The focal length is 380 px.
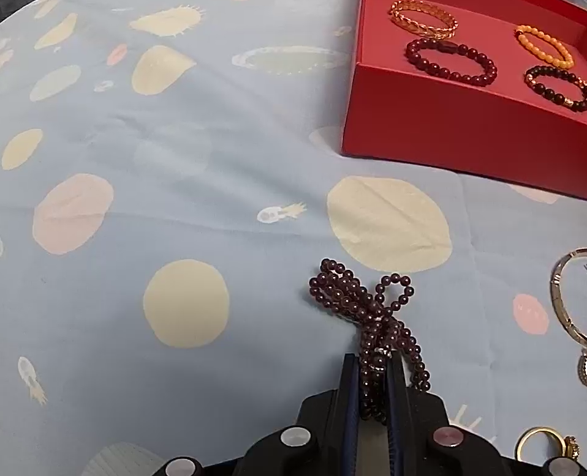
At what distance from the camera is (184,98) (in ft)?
0.64

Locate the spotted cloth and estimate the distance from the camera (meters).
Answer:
[126, 212], 0.158 meters

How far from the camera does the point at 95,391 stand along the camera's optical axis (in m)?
0.12

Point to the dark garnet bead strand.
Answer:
[368, 319]

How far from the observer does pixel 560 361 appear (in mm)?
118

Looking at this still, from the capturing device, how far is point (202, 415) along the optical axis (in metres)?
0.11

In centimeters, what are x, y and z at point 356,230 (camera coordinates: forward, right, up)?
(15.1, 2.5, 0.3)

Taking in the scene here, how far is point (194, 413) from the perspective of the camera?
0.11 m

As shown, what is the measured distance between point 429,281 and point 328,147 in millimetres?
80

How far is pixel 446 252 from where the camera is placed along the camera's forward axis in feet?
0.48

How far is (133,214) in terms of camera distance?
0.16 meters

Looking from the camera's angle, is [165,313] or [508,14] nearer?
[165,313]

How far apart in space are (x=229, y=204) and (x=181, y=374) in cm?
7.2

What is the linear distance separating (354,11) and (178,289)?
255mm

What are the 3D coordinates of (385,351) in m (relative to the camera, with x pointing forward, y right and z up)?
(0.121, 0.030, -0.038)

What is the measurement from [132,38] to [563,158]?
29.3 cm

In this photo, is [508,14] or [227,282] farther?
[508,14]

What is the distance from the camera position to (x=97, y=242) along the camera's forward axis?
0.491ft

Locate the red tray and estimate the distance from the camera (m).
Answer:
(518, 157), 0.151 m

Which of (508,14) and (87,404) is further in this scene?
(508,14)
